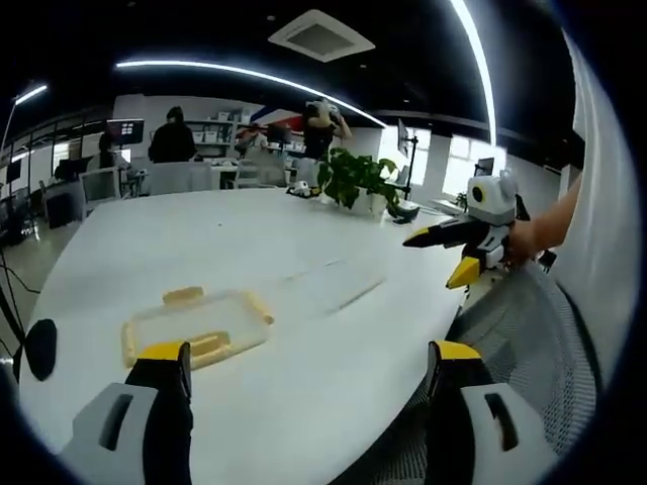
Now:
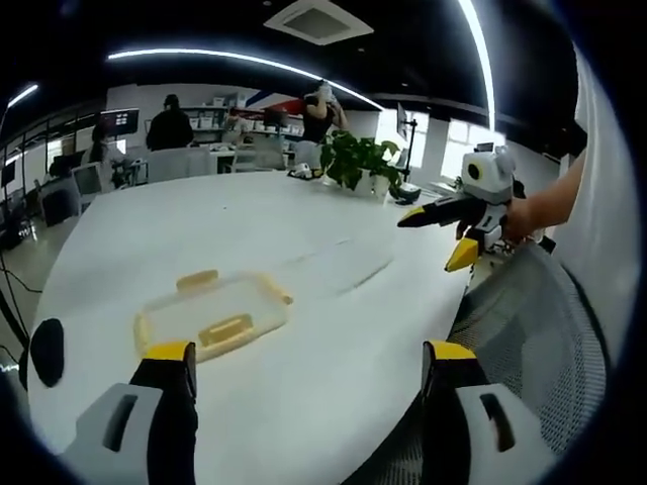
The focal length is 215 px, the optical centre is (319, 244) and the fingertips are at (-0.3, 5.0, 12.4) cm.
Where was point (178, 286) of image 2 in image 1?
[164, 300]
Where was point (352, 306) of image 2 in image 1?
[336, 327]
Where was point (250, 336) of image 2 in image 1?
[228, 353]
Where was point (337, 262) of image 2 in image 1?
[326, 282]
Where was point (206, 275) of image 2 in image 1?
[191, 291]
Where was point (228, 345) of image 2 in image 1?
[206, 359]
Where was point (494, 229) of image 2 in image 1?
[496, 249]
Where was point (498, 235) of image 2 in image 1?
[500, 255]
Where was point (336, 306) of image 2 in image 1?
[319, 327]
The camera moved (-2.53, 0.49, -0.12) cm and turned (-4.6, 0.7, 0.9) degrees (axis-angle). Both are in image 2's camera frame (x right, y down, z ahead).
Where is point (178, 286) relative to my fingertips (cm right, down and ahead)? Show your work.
Match in image 1: (164, 300)
Lens distortion: too large to triangulate
Depth by eye ≈ 22.2 cm
Right of the camera ≈ -17.5 cm
Down from the camera ≈ 5.2 cm
Offset = (right, down, depth) − fingertips = (-17.5, 5.2, 22.2) − (-0.3, 5.0, 12.4) = (-17.2, 0.2, 9.8) cm
Between the fingers? no
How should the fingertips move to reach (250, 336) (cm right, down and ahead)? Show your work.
Match in image 1: (228, 353)
Lens distortion: too large to triangulate
Depth by eye ≈ 20.7 cm
Right of the camera ≈ -7.4 cm
Down from the camera ≈ 9.9 cm
Offset = (right, down, depth) − fingertips = (-7.4, 9.9, 20.7) − (-0.3, 5.0, 12.4) = (-7.1, 4.9, 8.3) cm
Between the fingers? no
